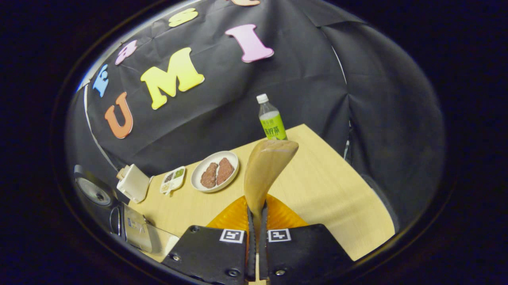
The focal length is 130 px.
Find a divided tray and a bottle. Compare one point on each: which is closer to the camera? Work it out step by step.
Divided tray: at (173, 180), depth ≈ 45.8 cm
Bottle: at (271, 118), depth ≈ 32.6 cm
Compare the depths: 32.6 < 45.8
Closer to the camera: bottle
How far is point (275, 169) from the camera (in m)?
0.087
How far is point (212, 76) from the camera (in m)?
0.490
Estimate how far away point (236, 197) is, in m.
0.315
